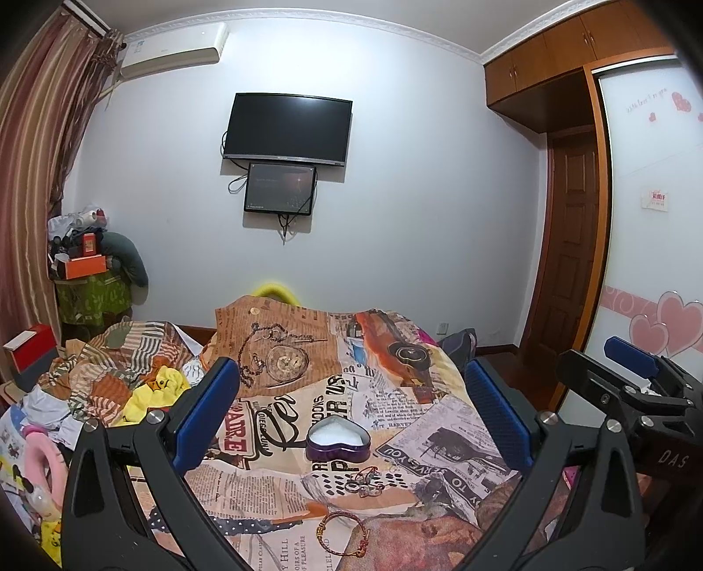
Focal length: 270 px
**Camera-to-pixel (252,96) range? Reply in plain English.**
Close to 4.1 feet.

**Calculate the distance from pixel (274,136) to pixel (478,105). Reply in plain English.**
About 5.0 feet apart.

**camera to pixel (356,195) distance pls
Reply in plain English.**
Roughly 5.2 feet from the viewpoint.

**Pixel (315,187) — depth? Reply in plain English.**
The camera is 5.0 feet from pixel (315,187).

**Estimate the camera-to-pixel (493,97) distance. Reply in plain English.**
Somewhere near 4.8 feet.

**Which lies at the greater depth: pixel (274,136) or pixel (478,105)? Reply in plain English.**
Pixel (478,105) is the farther one.

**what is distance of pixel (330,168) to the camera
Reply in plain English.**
About 5.0 feet.

